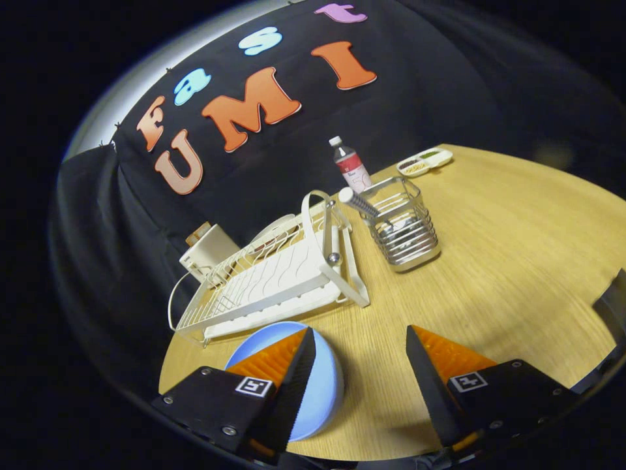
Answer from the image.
Question: Please tell me the depth of the spot at 195,160 as seen from the camera. Report lengths in cm. Round it.
Answer: 79 cm.

Question: How far from the camera would you say the spot at 333,331 is in cm? Round it.
Answer: 25 cm.

Question: Now determine: the dish rack @ 271,277 or the spot at 415,126, which is farther from the camera?
Answer: The spot at 415,126.

